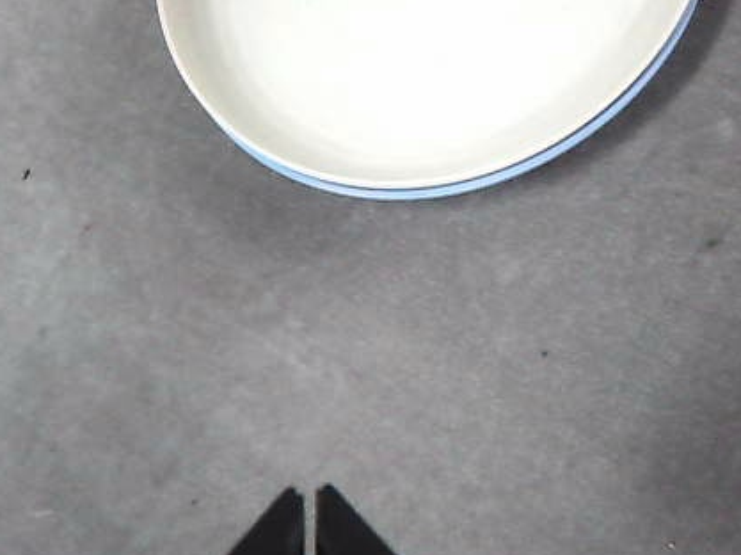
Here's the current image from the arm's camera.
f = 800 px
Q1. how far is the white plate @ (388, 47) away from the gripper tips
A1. 235 mm.

